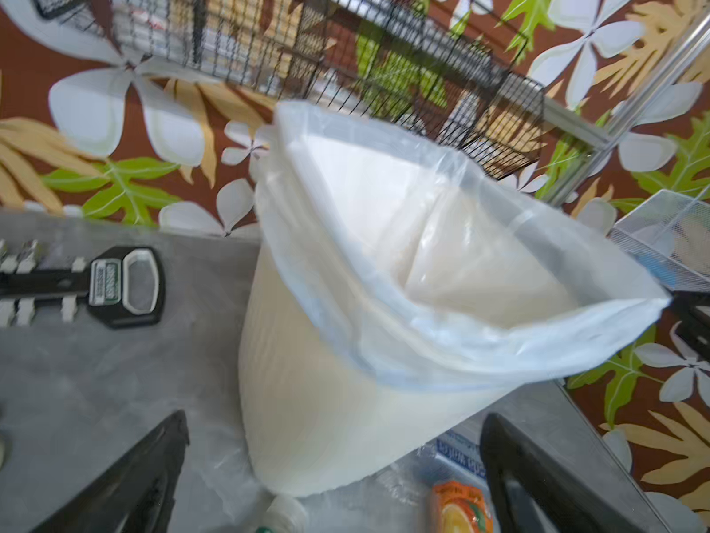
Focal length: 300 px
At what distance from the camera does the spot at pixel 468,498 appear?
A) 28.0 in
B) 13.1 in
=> B) 13.1 in
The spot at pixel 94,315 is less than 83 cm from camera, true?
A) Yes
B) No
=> A) Yes
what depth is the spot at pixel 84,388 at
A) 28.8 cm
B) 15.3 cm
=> A) 28.8 cm
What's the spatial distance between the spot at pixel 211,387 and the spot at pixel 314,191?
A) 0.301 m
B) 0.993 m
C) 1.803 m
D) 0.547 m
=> A) 0.301 m
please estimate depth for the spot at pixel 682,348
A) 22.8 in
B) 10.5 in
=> A) 22.8 in
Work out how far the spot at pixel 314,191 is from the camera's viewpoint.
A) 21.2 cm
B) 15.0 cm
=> B) 15.0 cm
